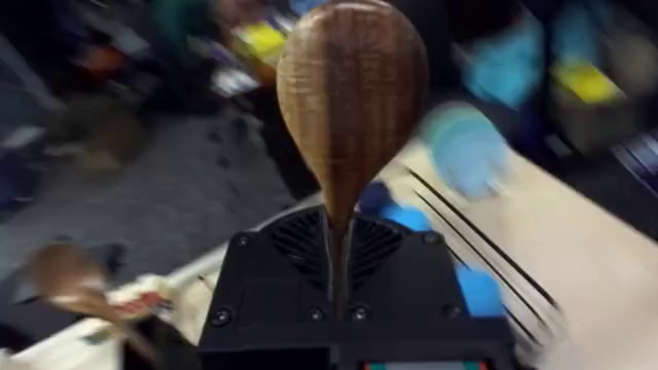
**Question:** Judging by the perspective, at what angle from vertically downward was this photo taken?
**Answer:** 51 degrees.

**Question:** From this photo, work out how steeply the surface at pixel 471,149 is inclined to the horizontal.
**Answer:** 67 degrees.

